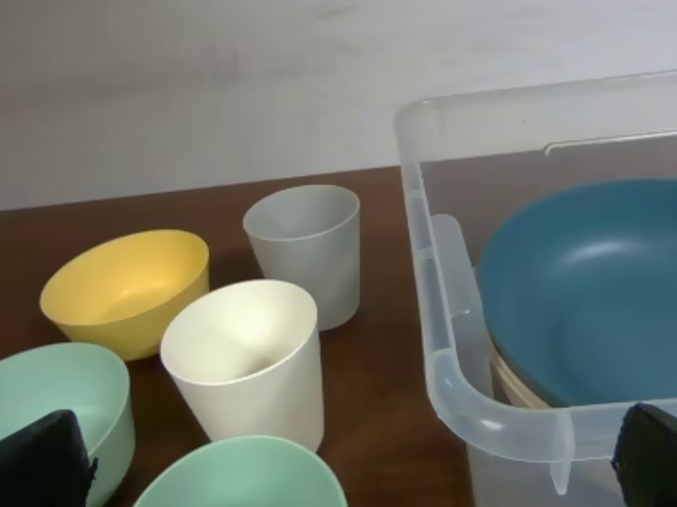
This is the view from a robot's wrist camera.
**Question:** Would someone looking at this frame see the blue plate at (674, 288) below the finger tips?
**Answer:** No.

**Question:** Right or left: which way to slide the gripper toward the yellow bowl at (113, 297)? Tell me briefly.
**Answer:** Easy: left.

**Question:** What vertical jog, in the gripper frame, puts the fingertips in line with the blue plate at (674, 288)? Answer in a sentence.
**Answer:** For the arm to point straight at the blue plate at (674, 288), its up/down shift in the gripper's own frame is 9.8 cm down.

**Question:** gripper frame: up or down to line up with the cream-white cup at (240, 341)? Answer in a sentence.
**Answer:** For pointing at the cream-white cup at (240, 341), the required vertical shift in the gripper frame is down.

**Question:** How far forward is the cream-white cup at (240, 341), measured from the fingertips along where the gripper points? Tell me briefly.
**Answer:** 18.4 cm from the fingertips.

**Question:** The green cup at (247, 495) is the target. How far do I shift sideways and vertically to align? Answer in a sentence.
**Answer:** I'd say 4.3 cm to the left and 11.2 cm down.

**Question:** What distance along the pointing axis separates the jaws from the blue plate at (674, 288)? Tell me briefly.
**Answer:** 21.2 cm in the pointing direction.

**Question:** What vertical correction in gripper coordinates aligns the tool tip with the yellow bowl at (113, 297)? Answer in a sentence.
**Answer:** The TCP, moving up or down in the end effector's frame to center on the yellow bowl at (113, 297), needs to go 16.5 cm down.

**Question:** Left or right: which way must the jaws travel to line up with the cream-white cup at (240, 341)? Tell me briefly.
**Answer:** Left for the cream-white cup at (240, 341).

